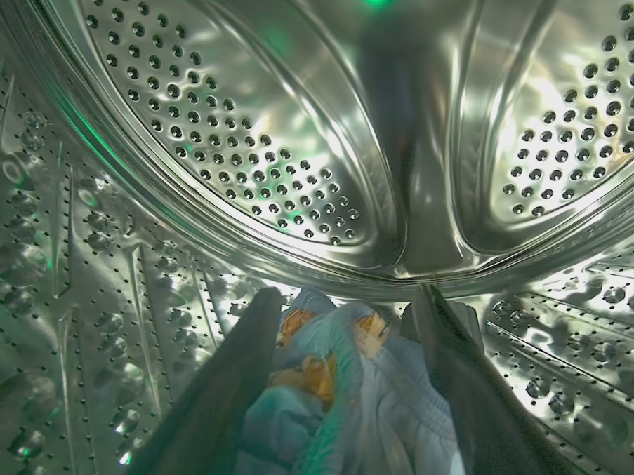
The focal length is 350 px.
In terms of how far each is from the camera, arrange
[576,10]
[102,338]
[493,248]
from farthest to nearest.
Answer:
[493,248] > [102,338] > [576,10]

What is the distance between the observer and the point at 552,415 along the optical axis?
0.204 m

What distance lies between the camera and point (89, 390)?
0.209 metres

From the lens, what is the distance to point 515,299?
0.942ft

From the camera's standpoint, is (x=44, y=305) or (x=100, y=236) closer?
(x=44, y=305)

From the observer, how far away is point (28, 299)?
0.212 metres

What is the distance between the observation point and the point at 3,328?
19.6 centimetres

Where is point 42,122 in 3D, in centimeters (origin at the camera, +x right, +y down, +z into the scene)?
(-19.1, -8.0, 25.3)

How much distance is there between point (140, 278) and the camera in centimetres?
27.3

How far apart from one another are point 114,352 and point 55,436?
5.4 centimetres

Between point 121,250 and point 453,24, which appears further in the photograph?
point 121,250

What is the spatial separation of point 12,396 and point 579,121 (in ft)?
1.253

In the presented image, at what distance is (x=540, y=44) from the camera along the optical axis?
0.645ft

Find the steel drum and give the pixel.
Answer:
[225, 151]

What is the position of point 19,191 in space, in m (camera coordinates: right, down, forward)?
(-0.189, -0.029, 0.233)

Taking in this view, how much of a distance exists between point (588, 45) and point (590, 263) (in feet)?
0.527

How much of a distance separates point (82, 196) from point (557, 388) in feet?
1.185

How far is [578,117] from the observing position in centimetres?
22.2
